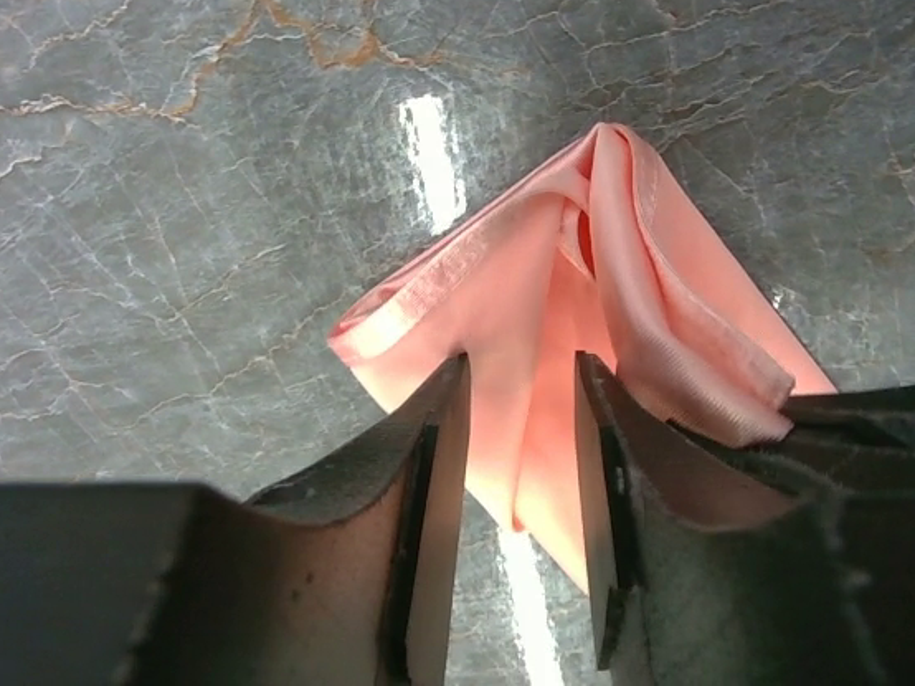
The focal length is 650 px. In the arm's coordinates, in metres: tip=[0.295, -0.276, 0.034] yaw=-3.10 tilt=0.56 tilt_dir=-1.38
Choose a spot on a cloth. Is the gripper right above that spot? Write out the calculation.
Cloth: pixel (620, 247)
Going straight down, the gripper lands at: (525, 352)
Error right in the image ≈ 0.021 m
Error up in the image ≈ 0.033 m
Image right, in the arm's axes = (cos(yaw), sin(yaw)) = (cos(-3.10), sin(-3.10)) = (-0.999, -0.042)
Image up, in the arm's axes = (-sin(yaw), cos(yaw)) = (0.042, -0.999)
Move = error right × image right + error up × image up = 0.021 × (-0.999, -0.042) + 0.033 × (0.042, -0.999) = (-0.020, -0.034) m
Goal = tip + move = (0.295, -0.276) + (-0.020, -0.034) = (0.275, -0.310) m
Distance to move = √((-0.020)² + (-0.034)²) = 0.039 m
Lined up (within 0.02 m)? 0.039 ≥ 0.02, so no
